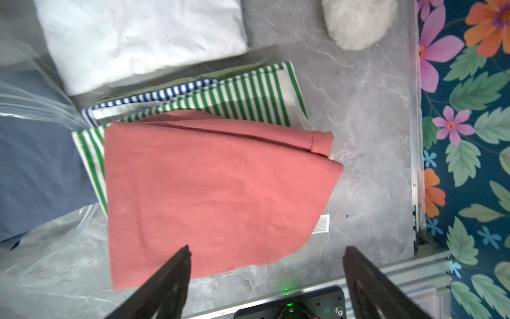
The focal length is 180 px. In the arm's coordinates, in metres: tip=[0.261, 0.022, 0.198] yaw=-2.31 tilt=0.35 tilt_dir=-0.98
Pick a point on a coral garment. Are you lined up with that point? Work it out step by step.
Coral garment: at (220, 185)
Where the gripper would land: (253, 193)
Offset right in the image ~ -0.036 m
Offset up in the image ~ 0.009 m
Image right, in the arm's axes = (cos(yaw), sin(yaw)) = (cos(-2.31), sin(-2.31)) = (-0.674, -0.739)
Image up, in the arm's axes = (-sin(yaw), cos(yaw)) = (0.739, -0.674)
Move = offset right * image right + offset up * image up = -0.036 * (-0.674, -0.739) + 0.009 * (0.739, -0.674) = (0.031, 0.021) m
Target = tip + move = (0.261, 0.022) + (0.031, 0.021) = (0.292, 0.043) m
Length of the move = sqrt(0.031**2 + 0.021**2) = 0.037 m
Lined up (within 0.02 m)? 0.037 >= 0.02, so no
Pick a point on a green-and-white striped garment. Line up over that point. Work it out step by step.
Green-and-white striped garment: at (259, 95)
Where the gripper would land: (253, 193)
Offset right in the image ~ 0.008 m
Offset up in the image ~ 0.102 m
Image right, in the arm's axes = (cos(yaw), sin(yaw)) = (cos(-2.31), sin(-2.31)) = (-0.674, -0.739)
Image up, in the arm's axes = (-sin(yaw), cos(yaw)) = (0.739, -0.674)
Move = offset right * image right + offset up * image up = 0.008 * (-0.674, -0.739) + 0.102 * (0.739, -0.674) = (0.070, -0.075) m
Target = tip + move = (0.261, 0.022) + (0.070, -0.075) = (0.331, -0.053) m
Length of the move = sqrt(0.070**2 + (-0.075)**2) = 0.103 m
Already lined up (within 0.02 m)? 0.103 >= 0.02, so no
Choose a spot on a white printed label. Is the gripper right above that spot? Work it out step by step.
White printed label: at (324, 228)
Where the gripper would land: (253, 193)
Offset right in the image ~ 0.128 m
Offset up in the image ~ -0.089 m
Image right, in the arm's axes = (cos(yaw), sin(yaw)) = (cos(-2.31), sin(-2.31)) = (-0.674, -0.739)
Image up, in the arm's axes = (-sin(yaw), cos(yaw)) = (0.739, -0.674)
Move = offset right * image right + offset up * image up = 0.128 * (-0.674, -0.739) + (-0.089) * (0.739, -0.674) = (-0.152, -0.035) m
Target = tip + move = (0.261, 0.022) + (-0.152, -0.035) = (0.109, -0.013) m
Length of the move = sqrt((-0.152)**2 + (-0.035)**2) = 0.156 m
Lined up (within 0.02 m)? 0.156 >= 0.02, so no
